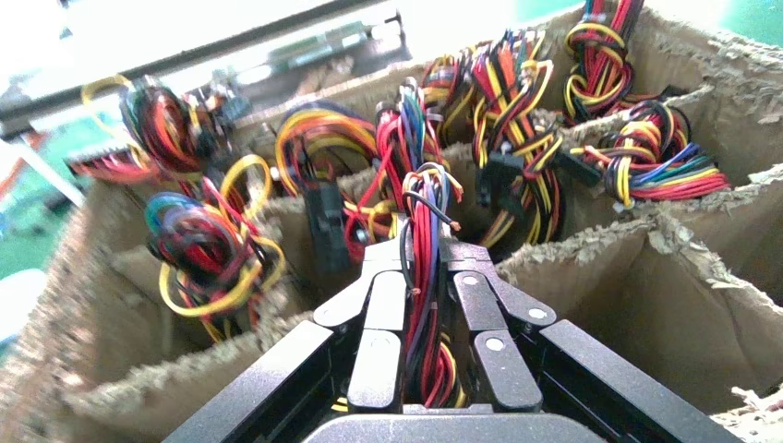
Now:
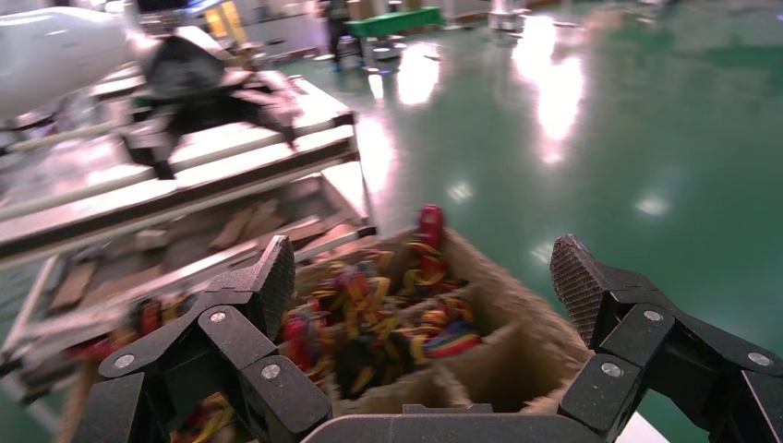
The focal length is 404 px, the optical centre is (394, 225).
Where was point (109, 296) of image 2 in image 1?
hidden
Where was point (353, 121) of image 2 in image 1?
out of view
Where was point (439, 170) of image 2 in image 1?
hidden
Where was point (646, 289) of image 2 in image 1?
on the gripper
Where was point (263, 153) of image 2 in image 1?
out of view
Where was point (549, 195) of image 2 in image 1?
hidden
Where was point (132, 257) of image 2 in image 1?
hidden
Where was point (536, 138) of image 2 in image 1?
out of view
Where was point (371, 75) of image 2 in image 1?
out of view
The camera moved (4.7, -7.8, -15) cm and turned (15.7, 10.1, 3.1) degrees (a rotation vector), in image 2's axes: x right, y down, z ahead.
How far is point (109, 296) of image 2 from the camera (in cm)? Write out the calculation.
In image 1: hidden, so can't triangulate
Depth ≈ 123.1 cm
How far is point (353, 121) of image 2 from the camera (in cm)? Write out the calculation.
In image 1: out of view, so can't triangulate
Depth ≈ 108.3 cm
